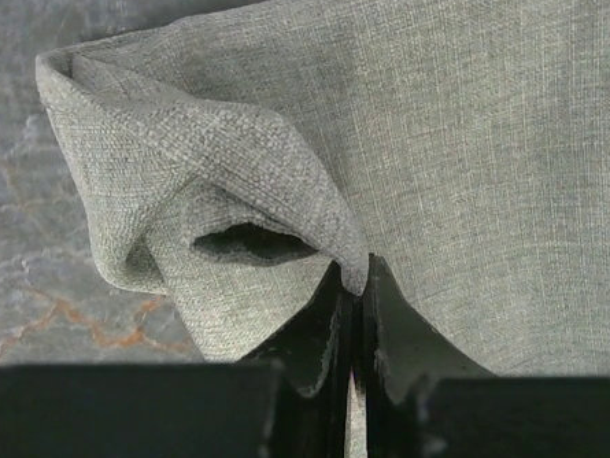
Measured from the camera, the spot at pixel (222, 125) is 13 cm away.
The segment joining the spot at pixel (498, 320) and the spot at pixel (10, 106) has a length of 17 cm.
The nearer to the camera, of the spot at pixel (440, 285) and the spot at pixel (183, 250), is the spot at pixel (183, 250).
